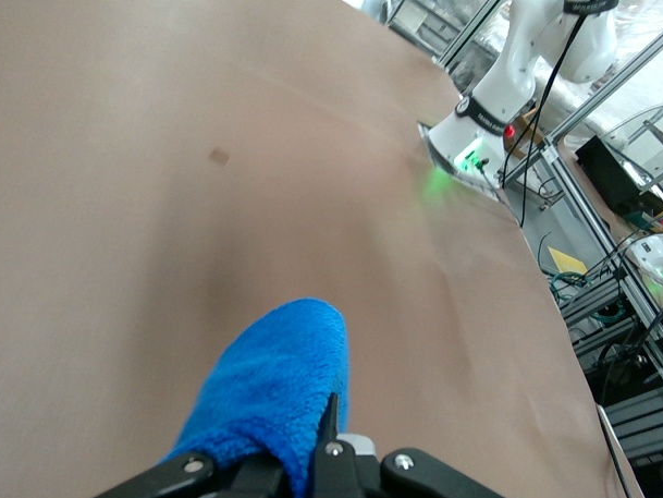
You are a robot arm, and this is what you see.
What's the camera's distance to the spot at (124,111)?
553 millimetres
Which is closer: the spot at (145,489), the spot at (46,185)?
the spot at (145,489)
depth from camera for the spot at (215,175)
571 millimetres
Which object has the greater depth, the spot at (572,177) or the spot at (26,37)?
the spot at (572,177)
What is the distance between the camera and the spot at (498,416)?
571 millimetres
